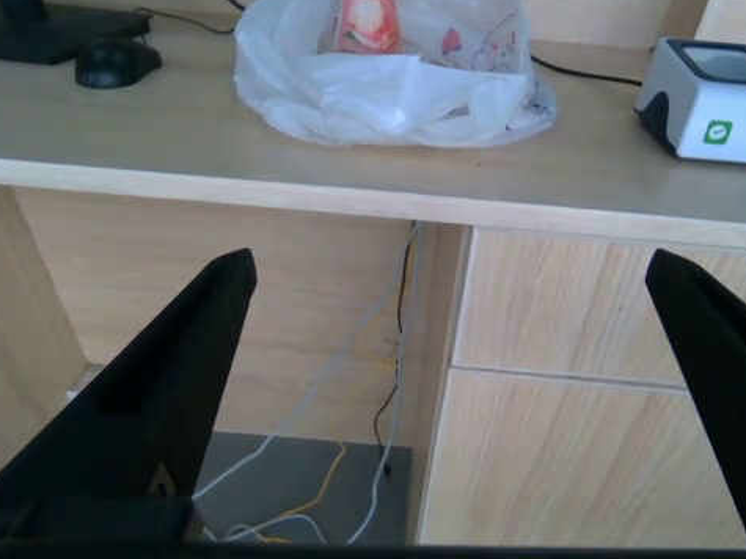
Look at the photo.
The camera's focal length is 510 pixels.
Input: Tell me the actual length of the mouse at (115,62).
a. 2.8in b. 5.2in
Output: a.
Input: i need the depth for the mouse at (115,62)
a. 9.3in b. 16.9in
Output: b.
